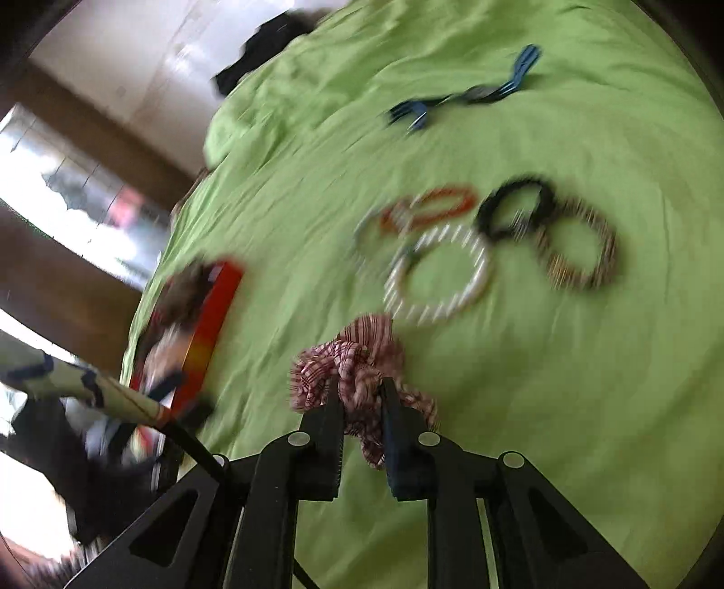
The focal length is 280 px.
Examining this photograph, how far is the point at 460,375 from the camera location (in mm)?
131

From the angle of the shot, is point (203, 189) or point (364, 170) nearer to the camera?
point (364, 170)

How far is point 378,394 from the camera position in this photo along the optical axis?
0.110m

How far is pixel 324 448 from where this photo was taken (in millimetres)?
76

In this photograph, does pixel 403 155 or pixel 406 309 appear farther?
pixel 403 155

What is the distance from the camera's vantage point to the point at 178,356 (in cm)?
27.5

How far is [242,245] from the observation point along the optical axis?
0.356 meters

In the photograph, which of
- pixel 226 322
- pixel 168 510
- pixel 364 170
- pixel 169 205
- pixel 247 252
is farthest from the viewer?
pixel 169 205

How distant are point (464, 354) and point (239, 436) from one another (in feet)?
0.603

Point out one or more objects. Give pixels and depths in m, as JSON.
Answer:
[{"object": "pink-and-white checked scrunchie", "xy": [358, 363], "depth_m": 0.123}]

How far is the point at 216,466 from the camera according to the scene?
0.192 ft

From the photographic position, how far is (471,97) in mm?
219

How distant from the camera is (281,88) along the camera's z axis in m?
0.387

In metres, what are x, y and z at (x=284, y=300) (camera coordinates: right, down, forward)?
(-0.064, -0.010, 0.237)

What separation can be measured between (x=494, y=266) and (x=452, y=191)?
0.075m

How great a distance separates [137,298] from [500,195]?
131.0 cm

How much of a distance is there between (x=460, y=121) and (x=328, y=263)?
19.6 cm

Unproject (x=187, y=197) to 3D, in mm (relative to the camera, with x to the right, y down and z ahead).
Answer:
(-578, -388, 757)
